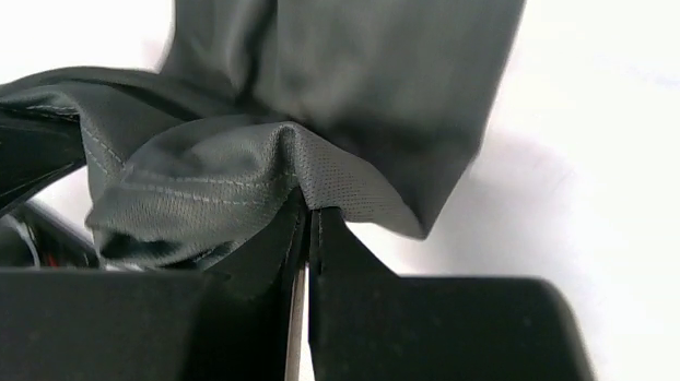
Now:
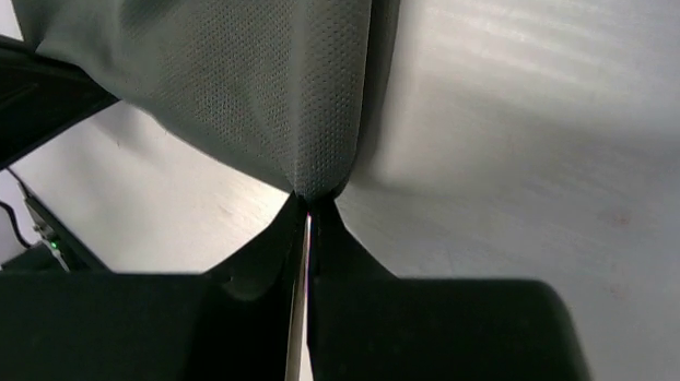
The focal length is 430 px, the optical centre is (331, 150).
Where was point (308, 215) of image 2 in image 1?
on the gripper
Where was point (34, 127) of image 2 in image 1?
moved
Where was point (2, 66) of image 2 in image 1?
moved
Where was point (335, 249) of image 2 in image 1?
on the gripper
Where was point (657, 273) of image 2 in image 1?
out of view
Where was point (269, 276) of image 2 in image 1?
on the gripper
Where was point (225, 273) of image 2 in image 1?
on the gripper
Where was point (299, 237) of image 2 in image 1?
on the gripper
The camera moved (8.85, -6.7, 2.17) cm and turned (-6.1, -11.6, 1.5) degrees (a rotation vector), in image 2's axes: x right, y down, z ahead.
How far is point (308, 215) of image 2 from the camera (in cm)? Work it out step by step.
Match in image 1: it moves with the camera, so can't triangulate
Depth ≈ 11.8 cm
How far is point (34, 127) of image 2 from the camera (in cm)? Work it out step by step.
Match in image 1: it moved, so can't triangulate
Depth ≈ 20.2 cm
